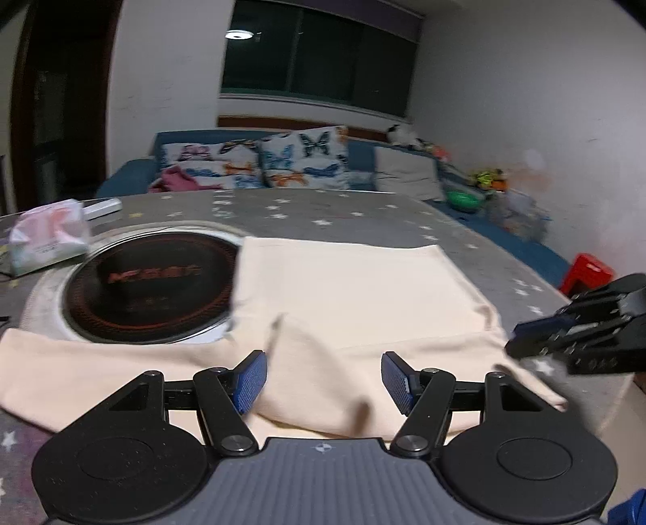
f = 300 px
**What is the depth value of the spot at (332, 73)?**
The depth is 242.5 cm.

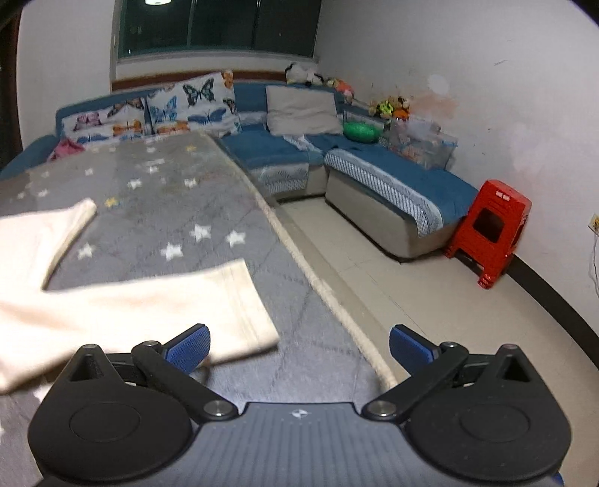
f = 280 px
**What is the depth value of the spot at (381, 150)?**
The depth is 176.0 cm.

